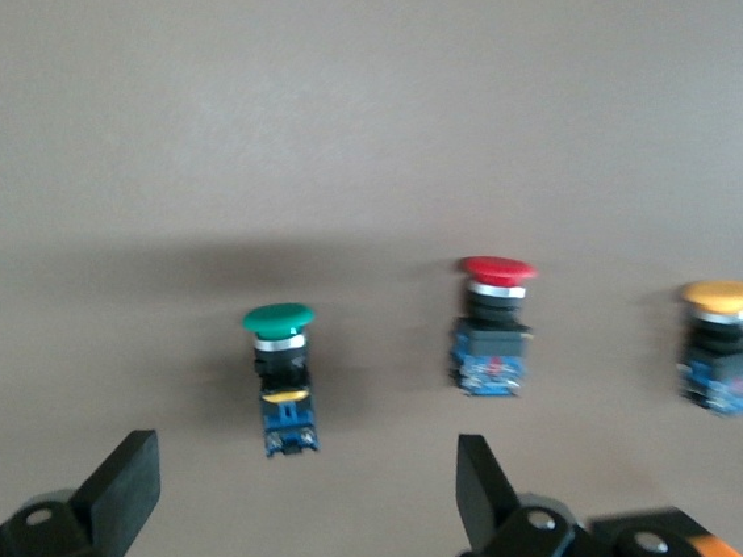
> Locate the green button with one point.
column 280, row 373
